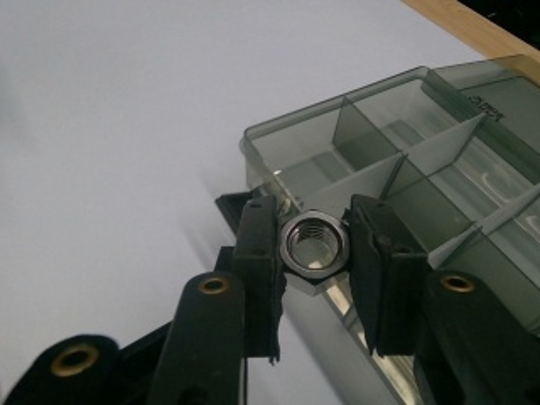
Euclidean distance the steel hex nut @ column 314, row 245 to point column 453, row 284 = 0.041 metres.
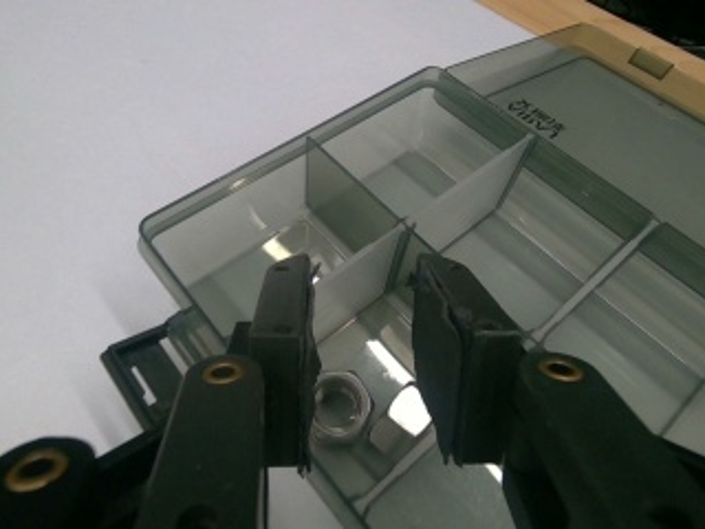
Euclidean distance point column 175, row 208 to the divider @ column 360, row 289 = 0.064 metres.
